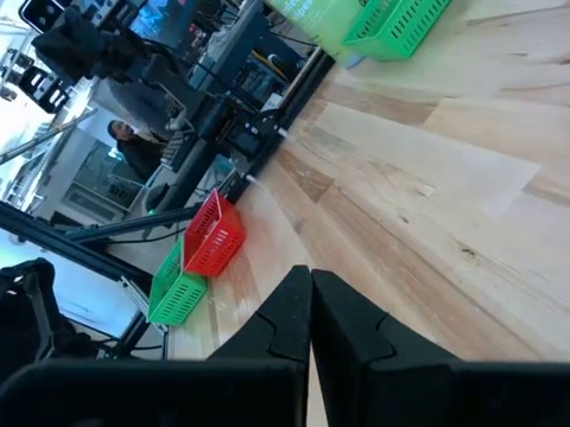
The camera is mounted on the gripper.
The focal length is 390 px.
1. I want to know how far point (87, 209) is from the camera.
4136 mm
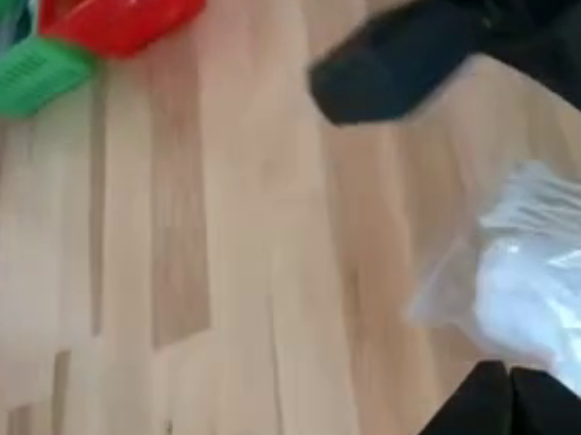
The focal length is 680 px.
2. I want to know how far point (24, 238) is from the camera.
552 mm
